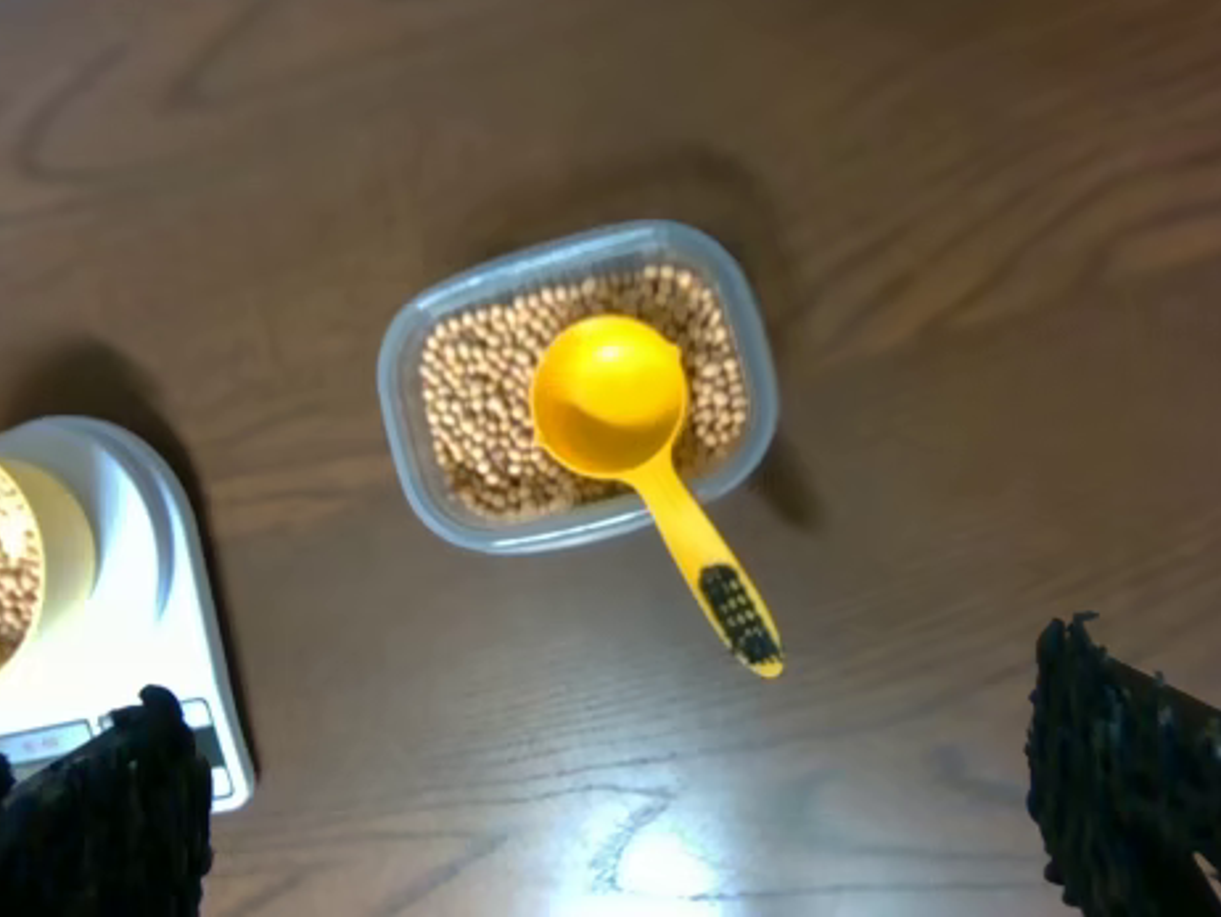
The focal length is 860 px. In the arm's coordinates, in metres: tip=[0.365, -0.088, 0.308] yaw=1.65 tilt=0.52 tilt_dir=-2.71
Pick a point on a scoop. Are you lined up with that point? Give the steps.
Scoop: pixel (606, 376)
Going straight down, the gripper lands at: (709, 563)
Offset right in the picture ≈ -0.042 m
Offset up in the picture ≈ 0.076 m
Picture right, in the arm's axes = (cos(yaw), sin(yaw)) = (cos(1.65), sin(1.65)) = (-0.079, 0.997)
Picture up, in the arm's axes = (-sin(yaw), cos(yaw)) = (-0.997, -0.079)
Move = offset right × picture right + offset up × picture up = -0.042 × (-0.079, 0.997) + 0.076 × (-0.997, -0.079) = (-0.072, -0.048) m
New position = tip + move = (0.365, -0.088) + (-0.072, -0.048) = (0.293, -0.136) m
Length of the move = √((-0.072)² + (-0.048)²) = 0.087 m
Lined up (within 0.02 m)? 0.087 ≥ 0.02, so no
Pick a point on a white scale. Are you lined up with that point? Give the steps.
White scale: pixel (144, 638)
Going straight down, the gripper lands at: (709, 563)
Offset right in the picture ≈ -0.291 m
Offset up in the picture ≈ -0.049 m
Picture right, in the arm's axes = (cos(yaw), sin(yaw)) = (cos(1.65), sin(1.65)) = (-0.079, 0.997)
Picture up, in the arm's axes = (-sin(yaw), cos(yaw)) = (-0.997, -0.079)
Move = offset right × picture right + offset up × picture up = -0.291 × (-0.079, 0.997) + (-0.049) × (-0.997, -0.079) = (0.072, -0.286) m
New position = tip + move = (0.365, -0.088) + (0.072, -0.286) = (0.437, -0.374) m
Length of the move = √(0.072² + (-0.286)²) = 0.295 m
Lined up (within 0.02 m)? 0.295 ≥ 0.02, so no
